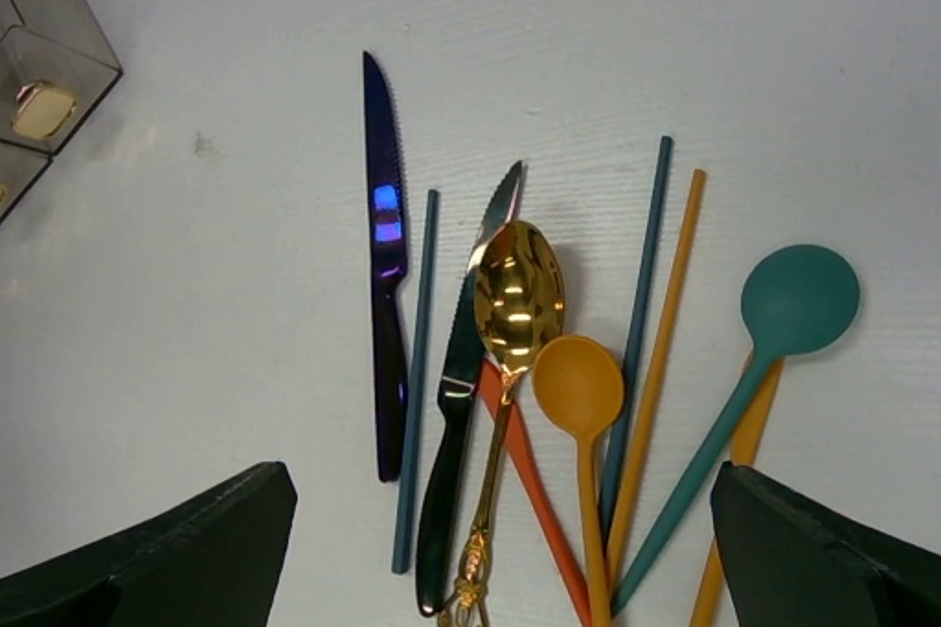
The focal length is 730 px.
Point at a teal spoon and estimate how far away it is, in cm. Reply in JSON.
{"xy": [800, 296], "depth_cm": 27.3}
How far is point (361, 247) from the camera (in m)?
0.36
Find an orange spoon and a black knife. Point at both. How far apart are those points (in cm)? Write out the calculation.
Orange spoon: pixel (574, 372), depth ≈ 30.6 cm
Black knife: pixel (383, 159), depth ≈ 35.5 cm
Gap in the image plane ≈ 13.7 cm
Depth gap = 35.5 - 30.6 = 4.9 cm
Straight-line distance = √(gap in the image plane² + depth gap²) = √(13.7² + 4.9²) = 14.5 cm
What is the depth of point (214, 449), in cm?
40.5
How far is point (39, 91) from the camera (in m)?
0.41
